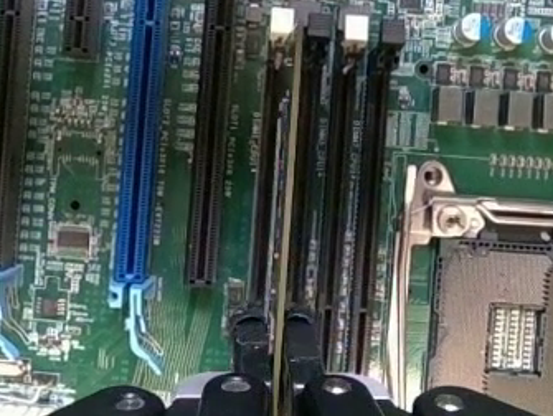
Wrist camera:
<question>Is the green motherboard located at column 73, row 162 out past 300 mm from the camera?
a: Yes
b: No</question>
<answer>b</answer>
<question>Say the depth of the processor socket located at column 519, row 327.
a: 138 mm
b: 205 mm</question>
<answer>b</answer>
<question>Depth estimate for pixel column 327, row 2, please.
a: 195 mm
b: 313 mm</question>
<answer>a</answer>
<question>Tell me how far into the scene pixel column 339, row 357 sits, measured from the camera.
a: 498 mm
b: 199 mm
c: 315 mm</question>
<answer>b</answer>
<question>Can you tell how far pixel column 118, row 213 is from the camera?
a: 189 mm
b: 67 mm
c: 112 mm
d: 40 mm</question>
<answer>a</answer>
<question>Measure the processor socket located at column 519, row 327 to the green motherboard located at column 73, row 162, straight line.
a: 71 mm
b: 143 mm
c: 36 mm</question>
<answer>b</answer>
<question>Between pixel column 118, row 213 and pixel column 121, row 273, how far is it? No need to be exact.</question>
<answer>17 mm</answer>
